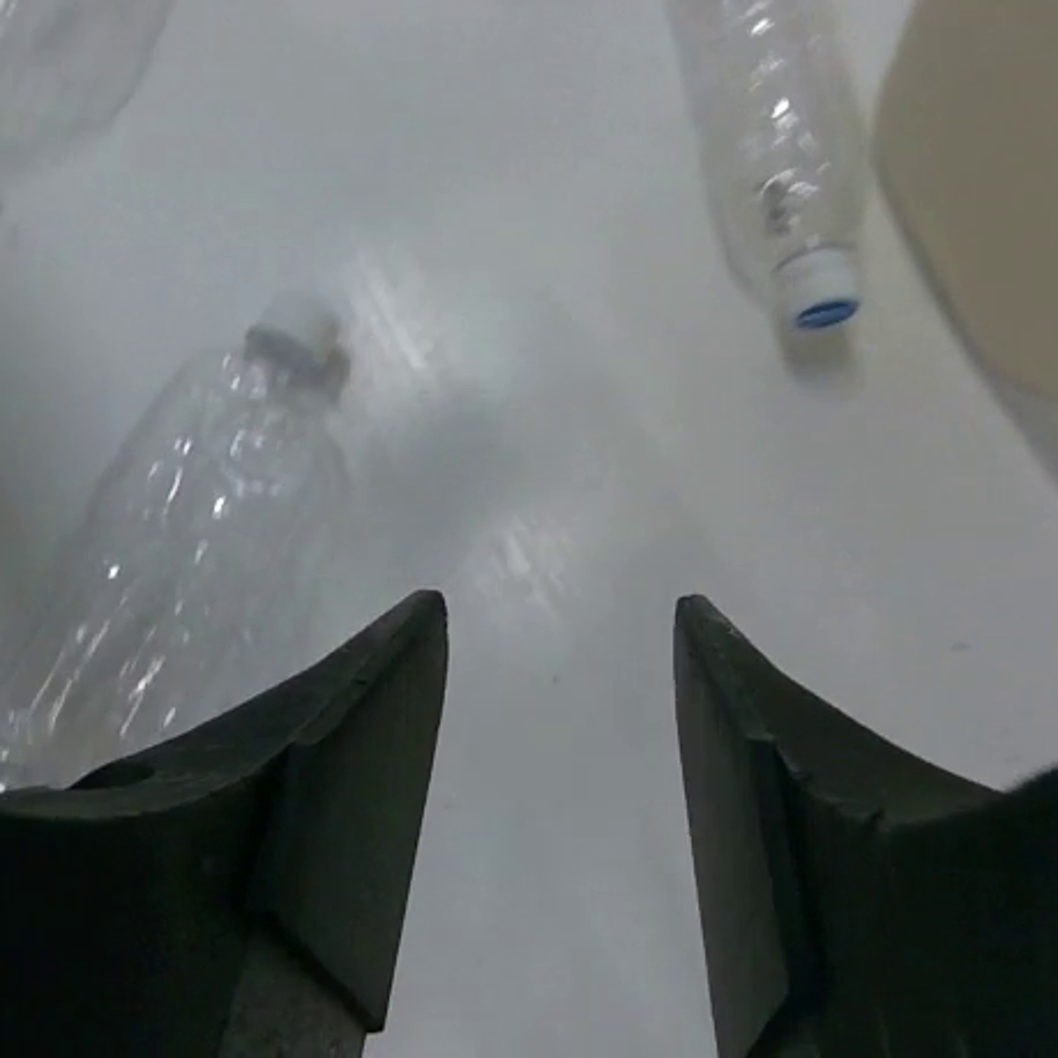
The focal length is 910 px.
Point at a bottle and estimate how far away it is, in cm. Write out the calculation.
Pixel: (773, 107)
Endpoints: (703, 150), (858, 114)
Size in pixels = √((858 - 703)² + (150 - 114)²) = 159 px
Physical size ≈ 7.6 cm
Depth = focal length · physical size / size in pixels = 910 · 7.6 / 159 = 43.5 cm
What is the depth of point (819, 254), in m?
0.354
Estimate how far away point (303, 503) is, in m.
0.365
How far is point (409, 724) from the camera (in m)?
0.123
